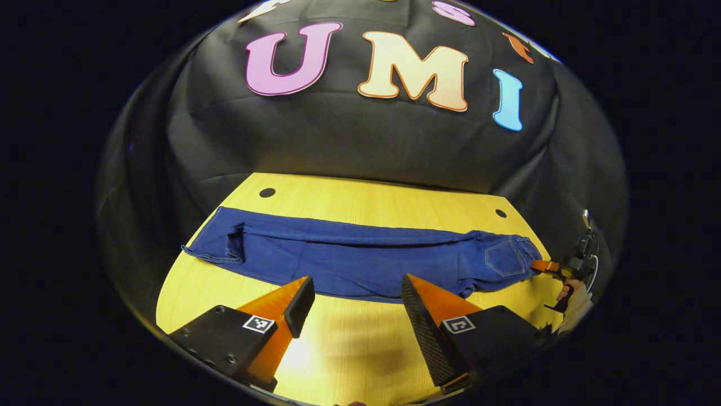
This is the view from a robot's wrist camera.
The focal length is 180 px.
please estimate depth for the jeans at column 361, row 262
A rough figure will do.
34 cm
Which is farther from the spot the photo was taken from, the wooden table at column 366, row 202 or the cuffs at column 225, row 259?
The wooden table
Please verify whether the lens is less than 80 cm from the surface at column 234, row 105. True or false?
True
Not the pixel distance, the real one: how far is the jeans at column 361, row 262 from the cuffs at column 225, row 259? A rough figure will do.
29 cm
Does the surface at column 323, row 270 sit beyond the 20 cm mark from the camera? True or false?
True
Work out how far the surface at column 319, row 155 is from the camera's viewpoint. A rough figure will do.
52 cm
